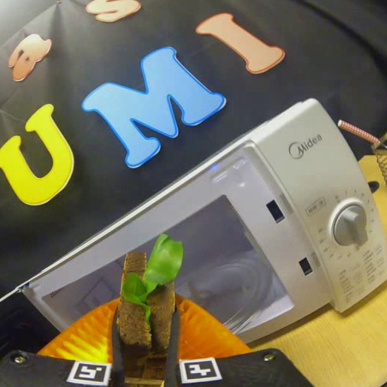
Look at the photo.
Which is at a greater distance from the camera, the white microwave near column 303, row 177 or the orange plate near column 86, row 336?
white microwave
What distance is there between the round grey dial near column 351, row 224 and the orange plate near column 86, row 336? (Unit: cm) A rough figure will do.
20
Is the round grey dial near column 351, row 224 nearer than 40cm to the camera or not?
Yes.
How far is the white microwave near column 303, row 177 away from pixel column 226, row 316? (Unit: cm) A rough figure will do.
21
